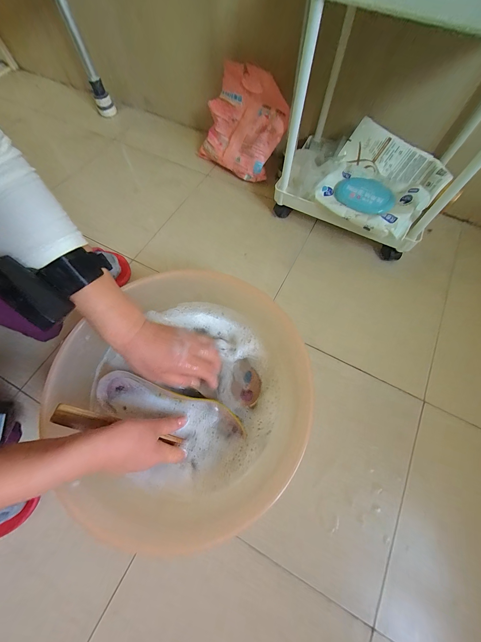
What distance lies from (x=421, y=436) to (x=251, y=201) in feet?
1.844

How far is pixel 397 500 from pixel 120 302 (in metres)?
0.470

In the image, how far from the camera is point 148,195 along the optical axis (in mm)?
598

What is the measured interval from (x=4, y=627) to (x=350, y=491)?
18.53 inches

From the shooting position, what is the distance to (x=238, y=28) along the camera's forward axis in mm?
487

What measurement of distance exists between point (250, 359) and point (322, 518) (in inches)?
9.49

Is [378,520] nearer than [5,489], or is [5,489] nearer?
[5,489]

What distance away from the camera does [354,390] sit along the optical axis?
1.342 feet

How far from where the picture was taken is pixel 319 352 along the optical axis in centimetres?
43.3

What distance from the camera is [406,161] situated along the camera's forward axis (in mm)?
453

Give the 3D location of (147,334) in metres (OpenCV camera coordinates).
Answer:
(-0.111, 0.016, 0.291)

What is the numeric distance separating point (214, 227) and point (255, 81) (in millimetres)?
308

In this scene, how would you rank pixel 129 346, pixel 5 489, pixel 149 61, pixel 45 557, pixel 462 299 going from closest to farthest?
pixel 5 489, pixel 129 346, pixel 45 557, pixel 462 299, pixel 149 61

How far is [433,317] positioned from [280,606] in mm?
527

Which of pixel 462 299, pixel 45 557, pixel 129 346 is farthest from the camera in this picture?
pixel 462 299

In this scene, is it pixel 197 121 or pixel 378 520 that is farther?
pixel 197 121

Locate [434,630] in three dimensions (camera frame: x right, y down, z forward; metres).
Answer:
(0.238, 0.379, 0.299)

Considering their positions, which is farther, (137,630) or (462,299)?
(462,299)

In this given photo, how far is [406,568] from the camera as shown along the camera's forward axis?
0.323 metres

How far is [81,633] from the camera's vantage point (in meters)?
0.293

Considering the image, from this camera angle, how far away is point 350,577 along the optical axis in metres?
0.318

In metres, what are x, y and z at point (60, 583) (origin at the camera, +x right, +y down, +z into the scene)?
(-0.232, 0.338, 0.314)

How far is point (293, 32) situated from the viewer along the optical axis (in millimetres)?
380
